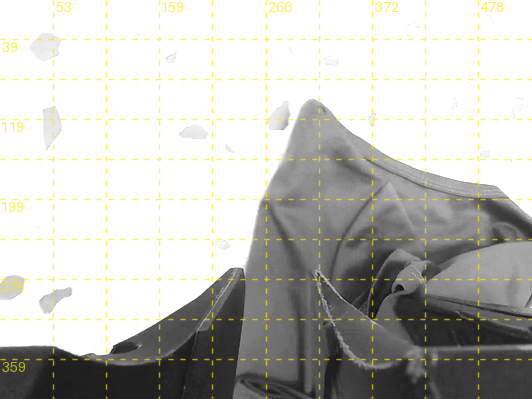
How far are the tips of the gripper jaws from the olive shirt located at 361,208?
0.125 m.
